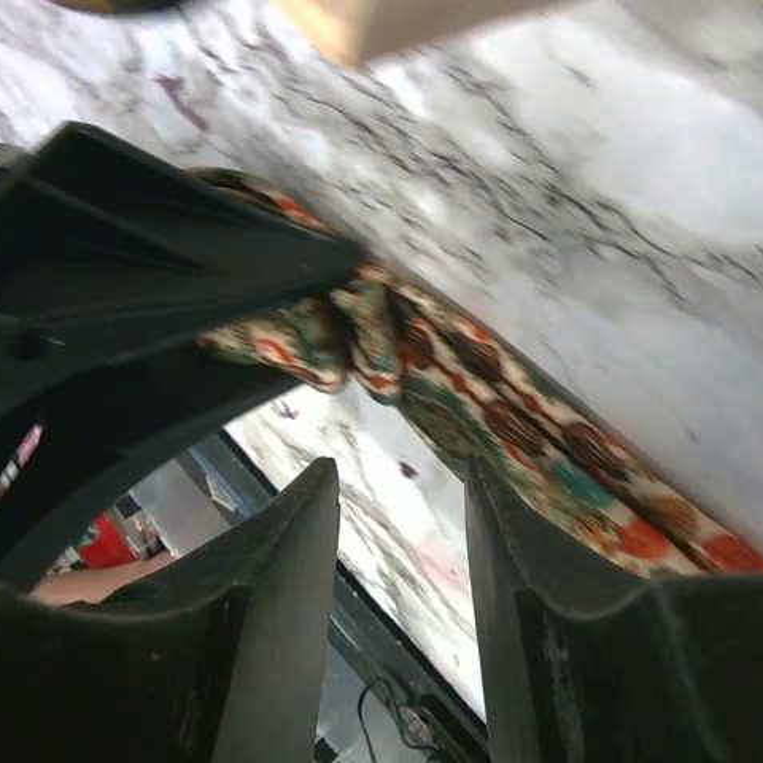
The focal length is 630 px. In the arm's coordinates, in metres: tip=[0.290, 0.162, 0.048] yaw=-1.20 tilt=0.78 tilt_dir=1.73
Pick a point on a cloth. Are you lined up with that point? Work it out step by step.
Cloth: pixel (423, 358)
Spot straight below the gripper: (483, 402)
Gap right in the image ≈ -0.019 m
Gap up in the image ≈ 0.005 m
Image right, in the arm's axes = (cos(yaw), sin(yaw)) = (cos(-1.20), sin(-1.20)) = (0.362, -0.932)
Image up, in the arm's axes = (-sin(yaw), cos(yaw)) = (0.932, 0.362)
Move = gap right × image right + gap up × image up = -0.019 × (0.362, -0.932) + 0.005 × (0.932, 0.362) = (-0.002, 0.020) m
Target = tip + move = (0.290, 0.162) + (-0.002, 0.020) = (0.288, 0.182) m
Distance to move = √((-0.002)² + 0.020²) = 0.02010 m
Lined up (within 0.02 m)? 0.02010 ≥ 0.02, so no
